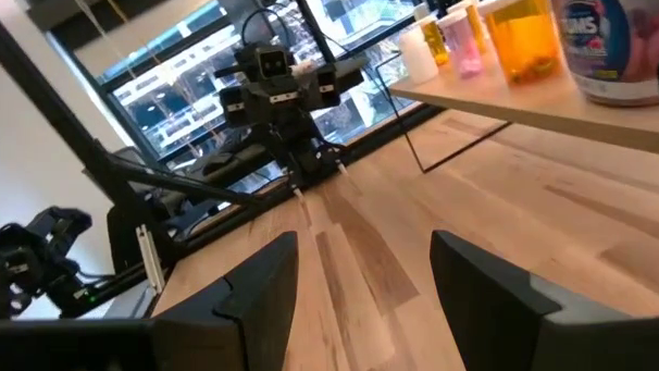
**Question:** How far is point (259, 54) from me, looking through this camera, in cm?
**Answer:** 56.1 centimetres

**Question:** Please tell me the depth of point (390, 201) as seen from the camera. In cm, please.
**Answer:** 52.5 centimetres

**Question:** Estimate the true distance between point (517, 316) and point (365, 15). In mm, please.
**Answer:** 3956 millimetres

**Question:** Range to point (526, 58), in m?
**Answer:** 0.249 metres

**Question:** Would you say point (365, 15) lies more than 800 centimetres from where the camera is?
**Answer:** nope

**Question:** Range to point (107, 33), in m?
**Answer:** 3.236 metres

